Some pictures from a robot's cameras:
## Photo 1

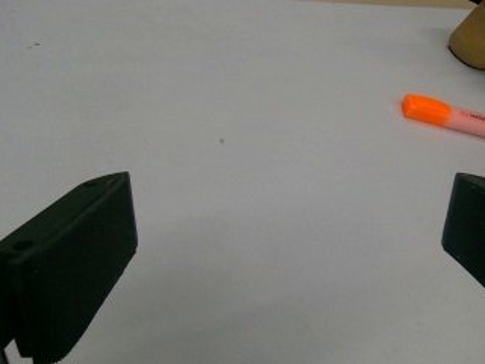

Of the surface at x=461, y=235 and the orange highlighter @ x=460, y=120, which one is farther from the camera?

orange highlighter @ x=460, y=120

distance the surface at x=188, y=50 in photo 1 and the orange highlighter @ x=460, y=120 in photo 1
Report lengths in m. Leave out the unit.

0.260

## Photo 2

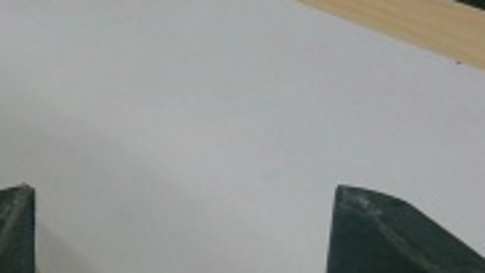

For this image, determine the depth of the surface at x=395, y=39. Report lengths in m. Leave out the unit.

0.383

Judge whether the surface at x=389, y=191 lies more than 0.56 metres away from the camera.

no

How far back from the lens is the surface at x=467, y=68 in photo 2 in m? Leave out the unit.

0.361

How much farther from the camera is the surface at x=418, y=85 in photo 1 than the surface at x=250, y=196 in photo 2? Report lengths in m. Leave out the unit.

0.059

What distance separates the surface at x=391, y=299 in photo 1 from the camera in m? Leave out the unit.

0.186

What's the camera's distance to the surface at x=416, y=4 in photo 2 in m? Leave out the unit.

0.455

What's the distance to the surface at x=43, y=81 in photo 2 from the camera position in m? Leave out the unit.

0.343

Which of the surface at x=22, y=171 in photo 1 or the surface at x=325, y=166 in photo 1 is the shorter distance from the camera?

surface at x=22, y=171 in photo 1

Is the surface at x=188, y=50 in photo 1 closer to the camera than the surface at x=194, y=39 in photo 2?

yes

